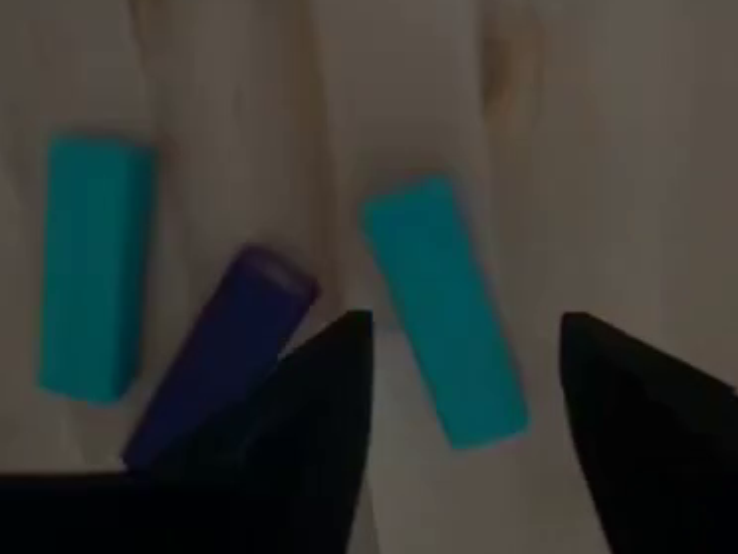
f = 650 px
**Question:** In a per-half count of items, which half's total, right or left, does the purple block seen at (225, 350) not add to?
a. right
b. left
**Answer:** a.

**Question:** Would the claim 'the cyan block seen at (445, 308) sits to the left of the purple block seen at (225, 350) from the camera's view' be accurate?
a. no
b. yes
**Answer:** a.

